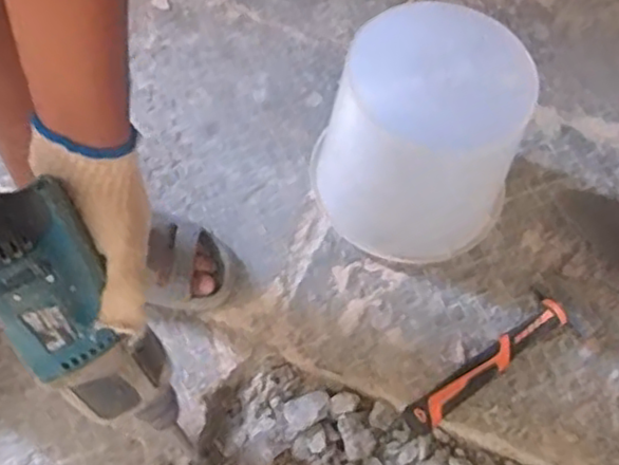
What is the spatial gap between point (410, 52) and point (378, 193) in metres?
0.166

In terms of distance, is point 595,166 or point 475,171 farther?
point 595,166

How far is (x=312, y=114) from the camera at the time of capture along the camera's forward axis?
3.480 feet

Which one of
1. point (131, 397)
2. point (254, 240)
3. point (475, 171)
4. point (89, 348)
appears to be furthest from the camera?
point (254, 240)

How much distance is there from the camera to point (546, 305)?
2.991ft

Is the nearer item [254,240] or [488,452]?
[488,452]

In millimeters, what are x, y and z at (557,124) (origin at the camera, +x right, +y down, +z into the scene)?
(380, -166, 1086)

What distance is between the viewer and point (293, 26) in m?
1.138

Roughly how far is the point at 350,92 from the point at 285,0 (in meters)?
0.418

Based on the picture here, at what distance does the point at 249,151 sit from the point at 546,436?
0.548m

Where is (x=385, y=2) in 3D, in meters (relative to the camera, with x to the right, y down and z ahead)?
(0.126, -0.383, 1.177)

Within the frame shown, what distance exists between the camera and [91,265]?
0.467m

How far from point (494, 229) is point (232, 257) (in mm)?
365

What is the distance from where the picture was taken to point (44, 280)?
17.67 inches

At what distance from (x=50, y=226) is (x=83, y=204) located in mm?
33

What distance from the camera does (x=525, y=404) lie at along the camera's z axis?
883 millimetres

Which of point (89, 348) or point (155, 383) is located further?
point (155, 383)

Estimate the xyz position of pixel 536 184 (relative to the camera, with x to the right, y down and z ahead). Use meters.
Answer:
(0.330, -0.070, 1.029)

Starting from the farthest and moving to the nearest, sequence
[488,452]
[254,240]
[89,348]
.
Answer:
[254,240] > [488,452] > [89,348]

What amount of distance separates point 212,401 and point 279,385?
0.085 meters

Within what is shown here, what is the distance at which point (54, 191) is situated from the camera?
17.10 inches

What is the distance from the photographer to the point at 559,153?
1072mm

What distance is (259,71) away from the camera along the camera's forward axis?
1.087 m
